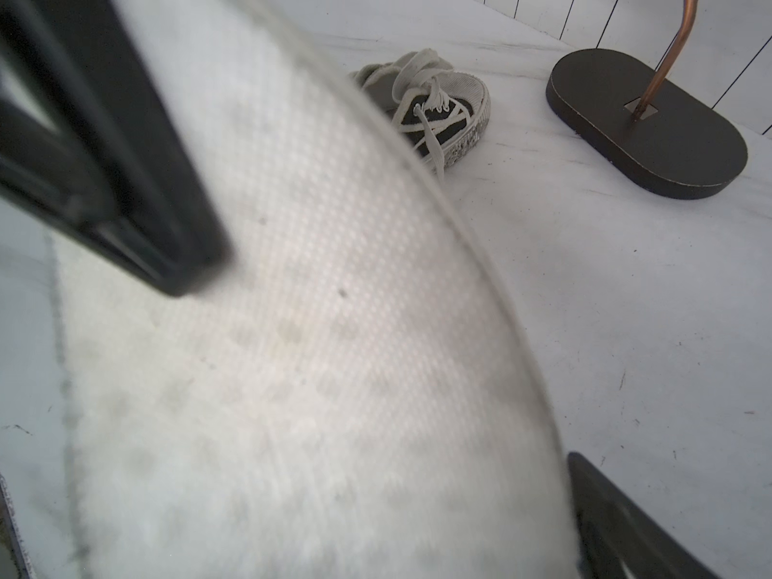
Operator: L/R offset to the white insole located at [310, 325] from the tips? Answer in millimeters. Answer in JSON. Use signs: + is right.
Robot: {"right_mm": -18}
